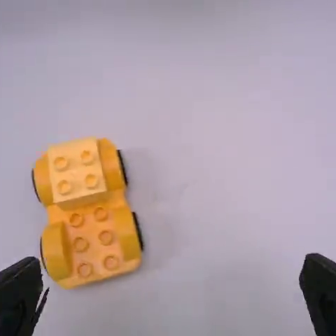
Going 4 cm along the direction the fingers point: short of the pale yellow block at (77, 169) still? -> Yes.
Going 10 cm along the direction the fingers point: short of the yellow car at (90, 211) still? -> No.
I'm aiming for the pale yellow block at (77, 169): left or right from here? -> Left.
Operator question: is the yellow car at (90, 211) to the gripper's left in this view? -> Yes.
